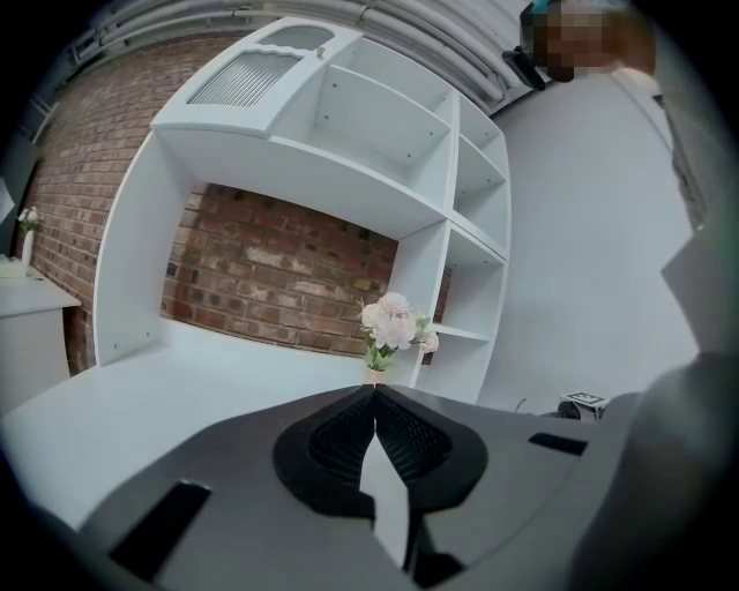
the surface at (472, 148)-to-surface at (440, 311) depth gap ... 24.6 cm
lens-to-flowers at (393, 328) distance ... 28.6 cm
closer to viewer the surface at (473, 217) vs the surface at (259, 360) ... the surface at (259, 360)
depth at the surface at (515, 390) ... 53.5 cm
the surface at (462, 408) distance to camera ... 7.1 cm
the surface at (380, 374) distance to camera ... 35.7 cm
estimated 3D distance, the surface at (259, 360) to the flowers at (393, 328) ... 40.8 cm
